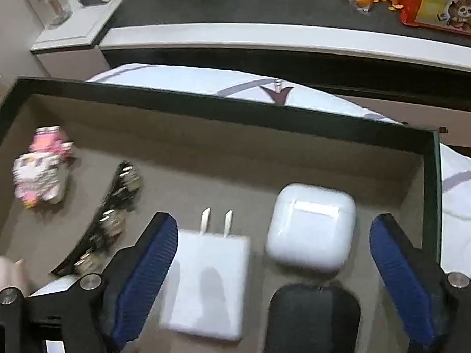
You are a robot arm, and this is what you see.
Q: As the camera sees it, how much left or right, up or down, and forward or back does the tray located at (196, 109) need to travel to get to the earbud case located at (309, 233)? No need to be exact.
A: 58 millimeters right / 62 millimeters down / 15 millimeters back
Q: The tray located at (196, 109) doesn't move. Which direction in the frame, up or down, does the charger located at (207, 284) have to travel to reach it?
A: Up
Q: From the viewpoint of the camera, is the charger located at (207, 284) to the right or left of the earbud case located at (309, 233)?
A: Left
Q: Is the earbud case located at (309, 233) more than 30 millimeters wide?
A: Yes
